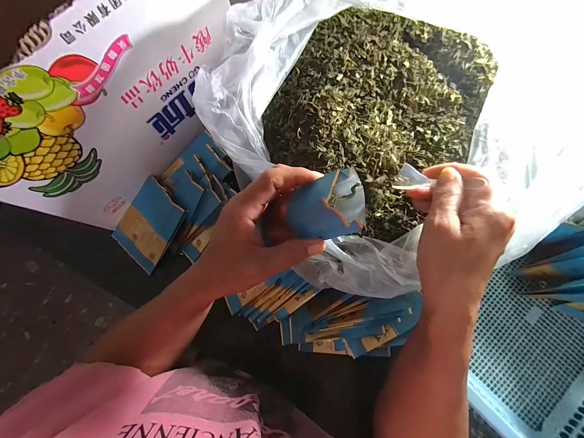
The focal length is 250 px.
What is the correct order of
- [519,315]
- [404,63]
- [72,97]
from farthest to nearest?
[519,315], [404,63], [72,97]

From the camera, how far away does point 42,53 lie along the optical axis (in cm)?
21.1

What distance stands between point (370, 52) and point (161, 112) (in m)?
0.28

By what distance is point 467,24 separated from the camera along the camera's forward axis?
0.36 meters

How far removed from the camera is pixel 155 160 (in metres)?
0.40

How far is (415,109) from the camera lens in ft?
1.01

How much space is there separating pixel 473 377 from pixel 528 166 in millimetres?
289

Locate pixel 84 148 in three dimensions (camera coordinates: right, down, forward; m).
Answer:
(-0.246, -0.083, 0.295)

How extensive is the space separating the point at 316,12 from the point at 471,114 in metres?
0.22

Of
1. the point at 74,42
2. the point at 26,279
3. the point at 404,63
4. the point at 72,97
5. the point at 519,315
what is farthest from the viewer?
the point at 26,279

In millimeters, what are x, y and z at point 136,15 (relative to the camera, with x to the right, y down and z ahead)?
(-153, -200, 245)

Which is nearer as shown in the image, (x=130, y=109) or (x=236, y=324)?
(x=130, y=109)

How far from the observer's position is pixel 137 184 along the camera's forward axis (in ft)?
1.30

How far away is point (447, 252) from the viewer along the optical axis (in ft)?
0.65

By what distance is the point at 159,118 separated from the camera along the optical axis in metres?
0.35

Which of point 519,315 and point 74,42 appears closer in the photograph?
point 74,42

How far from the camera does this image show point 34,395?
0.768 ft

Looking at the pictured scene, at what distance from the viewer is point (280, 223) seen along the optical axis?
230 millimetres

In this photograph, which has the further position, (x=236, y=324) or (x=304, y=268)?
(x=236, y=324)

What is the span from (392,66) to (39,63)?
1.132ft

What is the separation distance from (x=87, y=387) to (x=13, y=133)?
24.7cm

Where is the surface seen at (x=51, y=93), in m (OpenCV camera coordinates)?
(-0.227, -0.118, 0.235)

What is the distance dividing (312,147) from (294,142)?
23 mm
